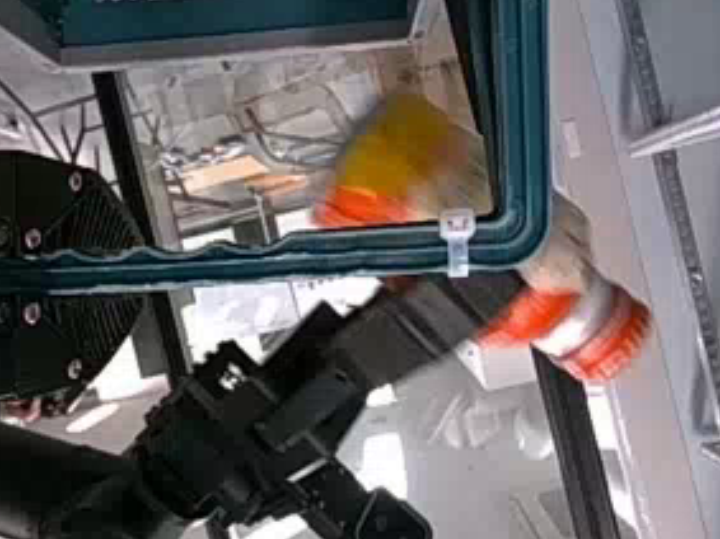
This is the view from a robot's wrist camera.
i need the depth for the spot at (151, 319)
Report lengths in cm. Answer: Roughly 130cm.
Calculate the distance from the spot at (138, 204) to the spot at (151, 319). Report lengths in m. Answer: It's about 0.28m.
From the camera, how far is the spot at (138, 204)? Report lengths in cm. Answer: It's about 129cm away.
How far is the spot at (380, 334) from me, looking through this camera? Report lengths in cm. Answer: Its depth is about 23cm.
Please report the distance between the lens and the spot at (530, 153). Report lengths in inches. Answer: Somewhere near 5in.
